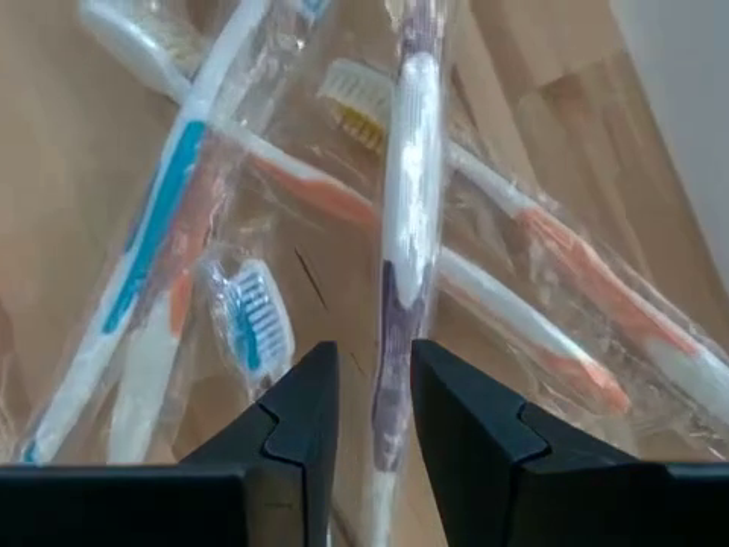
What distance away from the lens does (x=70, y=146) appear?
0.137 meters

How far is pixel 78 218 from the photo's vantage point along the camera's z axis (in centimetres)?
13.9

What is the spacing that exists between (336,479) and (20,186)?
0.421ft

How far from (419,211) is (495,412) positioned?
6.2 centimetres

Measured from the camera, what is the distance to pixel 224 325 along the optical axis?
0.435 ft

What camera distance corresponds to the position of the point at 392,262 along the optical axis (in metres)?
0.123

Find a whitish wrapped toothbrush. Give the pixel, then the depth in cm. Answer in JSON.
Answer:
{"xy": [409, 228], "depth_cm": 12.2}

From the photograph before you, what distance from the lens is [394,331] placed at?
126 millimetres

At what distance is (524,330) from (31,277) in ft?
0.473

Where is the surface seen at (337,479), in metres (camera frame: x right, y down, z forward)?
(-0.008, 0.062, 0.148)

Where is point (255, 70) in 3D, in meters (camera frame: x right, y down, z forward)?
(-0.028, -0.053, 0.126)

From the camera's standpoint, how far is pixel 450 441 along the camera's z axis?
0.081 meters

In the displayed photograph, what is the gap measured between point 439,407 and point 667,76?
0.392 feet

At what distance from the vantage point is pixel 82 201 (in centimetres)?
13.8

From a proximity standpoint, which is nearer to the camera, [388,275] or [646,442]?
[388,275]

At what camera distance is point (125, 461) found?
0.142 meters
